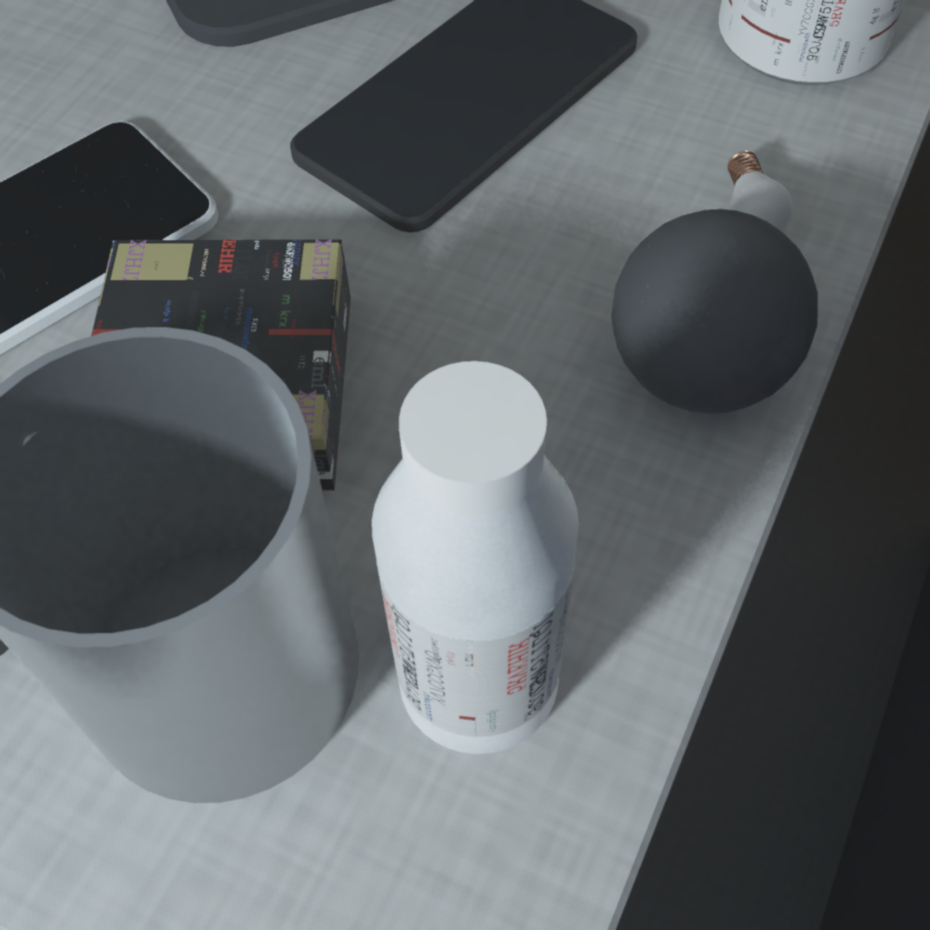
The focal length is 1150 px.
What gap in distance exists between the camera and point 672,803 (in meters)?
1.072

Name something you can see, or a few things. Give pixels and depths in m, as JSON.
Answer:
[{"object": "bulb", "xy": [758, 192], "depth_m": 0.426}, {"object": "phone", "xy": [460, 105], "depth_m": 0.475}]

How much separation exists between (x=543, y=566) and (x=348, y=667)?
99 mm

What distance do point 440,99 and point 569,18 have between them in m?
0.076

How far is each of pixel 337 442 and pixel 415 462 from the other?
6.50 inches

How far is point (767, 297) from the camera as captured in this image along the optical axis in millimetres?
350

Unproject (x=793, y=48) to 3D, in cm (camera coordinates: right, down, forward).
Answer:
(13.5, -17.0, 47.2)

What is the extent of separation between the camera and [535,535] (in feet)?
0.822

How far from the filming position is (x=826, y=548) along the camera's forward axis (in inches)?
47.68

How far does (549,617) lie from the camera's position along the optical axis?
275 millimetres

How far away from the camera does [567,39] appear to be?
496 mm

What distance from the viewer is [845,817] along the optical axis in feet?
3.484

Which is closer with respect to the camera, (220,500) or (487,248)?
(220,500)

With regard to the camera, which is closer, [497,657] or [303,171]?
[497,657]

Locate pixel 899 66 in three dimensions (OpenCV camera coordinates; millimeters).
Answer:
(186, -171, 495)

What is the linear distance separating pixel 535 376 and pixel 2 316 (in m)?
0.195

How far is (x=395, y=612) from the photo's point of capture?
0.913 feet
